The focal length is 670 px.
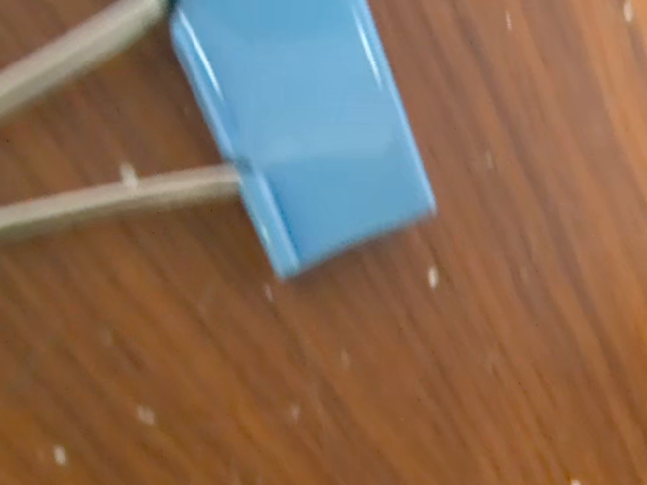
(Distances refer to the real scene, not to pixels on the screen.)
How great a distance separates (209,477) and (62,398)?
0.023 m

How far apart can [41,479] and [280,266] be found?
1.72 inches

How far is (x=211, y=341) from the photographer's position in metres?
0.106

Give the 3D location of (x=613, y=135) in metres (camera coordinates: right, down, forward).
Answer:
(0.057, -0.019, 0.128)

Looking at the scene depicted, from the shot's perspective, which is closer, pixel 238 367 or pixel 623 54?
pixel 238 367

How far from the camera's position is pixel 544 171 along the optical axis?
0.124 meters

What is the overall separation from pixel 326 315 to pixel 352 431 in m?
0.019

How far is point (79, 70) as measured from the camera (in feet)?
0.336

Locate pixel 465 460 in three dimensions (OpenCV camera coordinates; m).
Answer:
(0.027, 0.038, 0.117)

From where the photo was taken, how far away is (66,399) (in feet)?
0.329

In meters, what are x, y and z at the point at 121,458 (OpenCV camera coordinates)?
(-0.029, 0.030, 0.102)

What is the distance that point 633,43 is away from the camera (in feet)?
0.427

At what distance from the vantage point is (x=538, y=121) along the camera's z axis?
0.123 metres

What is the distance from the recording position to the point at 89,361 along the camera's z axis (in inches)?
3.98

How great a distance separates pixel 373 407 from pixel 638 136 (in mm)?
74

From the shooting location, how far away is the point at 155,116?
0.344 ft

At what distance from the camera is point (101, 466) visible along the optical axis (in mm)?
101

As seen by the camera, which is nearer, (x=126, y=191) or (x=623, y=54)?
(x=126, y=191)

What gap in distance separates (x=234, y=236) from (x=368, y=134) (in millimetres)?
25

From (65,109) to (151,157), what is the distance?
1.1cm
